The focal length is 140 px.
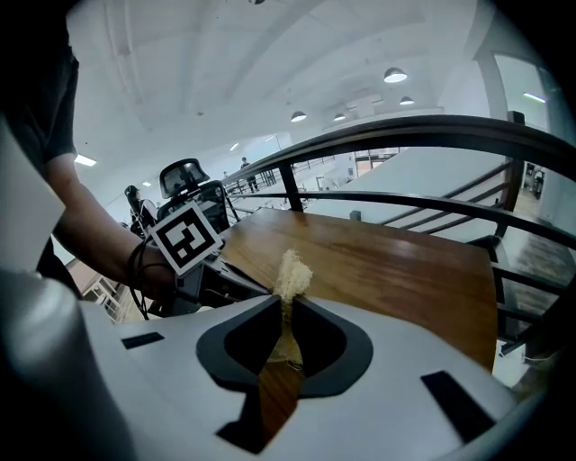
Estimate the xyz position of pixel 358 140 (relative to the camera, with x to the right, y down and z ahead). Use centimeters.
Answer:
(21.8, -26.3, 33.8)

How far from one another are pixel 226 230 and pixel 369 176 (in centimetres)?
196.9

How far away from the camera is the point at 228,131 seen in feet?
12.17

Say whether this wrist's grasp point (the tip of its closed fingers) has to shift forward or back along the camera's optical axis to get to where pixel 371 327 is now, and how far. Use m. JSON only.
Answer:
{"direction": "back", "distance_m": 0.055}

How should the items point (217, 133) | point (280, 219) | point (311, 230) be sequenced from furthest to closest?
point (217, 133)
point (280, 219)
point (311, 230)

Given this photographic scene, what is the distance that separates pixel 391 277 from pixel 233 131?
17.454 feet

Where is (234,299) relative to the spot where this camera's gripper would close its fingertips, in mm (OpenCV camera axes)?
(-65, 46, 60)

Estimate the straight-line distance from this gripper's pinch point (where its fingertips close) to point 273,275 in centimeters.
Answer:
24.1

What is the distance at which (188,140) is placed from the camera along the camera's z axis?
3111 mm

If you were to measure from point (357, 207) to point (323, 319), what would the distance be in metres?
2.38

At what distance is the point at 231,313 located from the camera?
0.220 ft

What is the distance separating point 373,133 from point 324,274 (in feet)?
1.32

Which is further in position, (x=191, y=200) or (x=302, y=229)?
(x=191, y=200)

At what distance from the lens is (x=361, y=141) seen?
335 millimetres

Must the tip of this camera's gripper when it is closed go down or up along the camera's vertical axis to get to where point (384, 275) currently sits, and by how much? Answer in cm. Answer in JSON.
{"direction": "down", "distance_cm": 4.4}

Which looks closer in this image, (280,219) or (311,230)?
(311,230)

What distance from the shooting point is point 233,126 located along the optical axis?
3717mm

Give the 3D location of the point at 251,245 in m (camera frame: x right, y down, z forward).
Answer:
(-0.134, 0.068, 0.507)

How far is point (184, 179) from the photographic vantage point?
71.2cm

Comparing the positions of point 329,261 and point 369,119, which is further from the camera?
point 369,119

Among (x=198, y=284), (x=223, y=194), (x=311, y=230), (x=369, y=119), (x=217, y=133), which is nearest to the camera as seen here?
(x=198, y=284)

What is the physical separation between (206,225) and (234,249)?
15.71 inches

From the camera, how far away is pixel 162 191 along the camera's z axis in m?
0.64

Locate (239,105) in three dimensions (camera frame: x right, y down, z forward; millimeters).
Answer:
(-1502, -3943, 3345)

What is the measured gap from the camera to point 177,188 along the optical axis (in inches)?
27.10

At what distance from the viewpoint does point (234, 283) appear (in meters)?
0.17

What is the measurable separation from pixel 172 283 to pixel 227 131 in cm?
517.3
